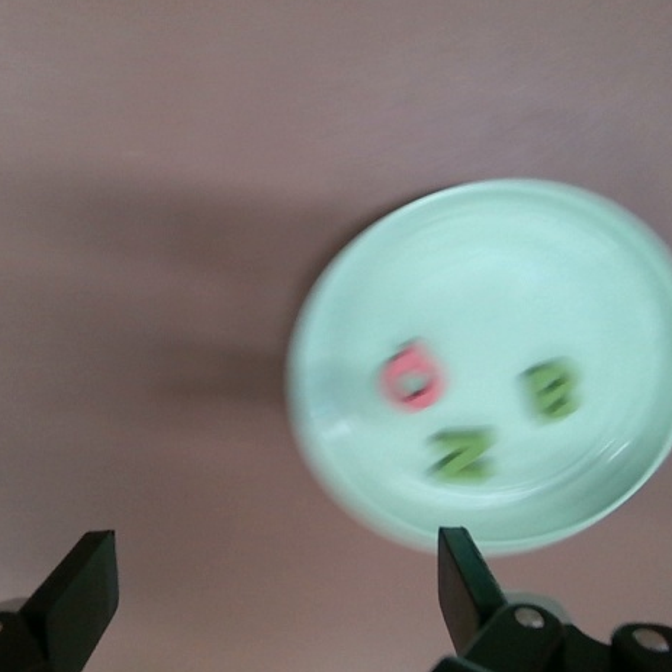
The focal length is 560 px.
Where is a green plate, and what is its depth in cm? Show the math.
Location: (639, 288)
Opposite edges: (427, 197), (564, 538)
Size in pixels = sqrt((564 - 427)^2 + (538 - 197)^2) = 367 px
True size: about 19.2 cm
Distance = focal length * true size / size in pixels = 560 * 19.2 / 367 = 29.3 cm
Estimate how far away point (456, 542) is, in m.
0.135
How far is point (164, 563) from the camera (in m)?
0.355
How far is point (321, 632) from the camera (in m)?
0.359
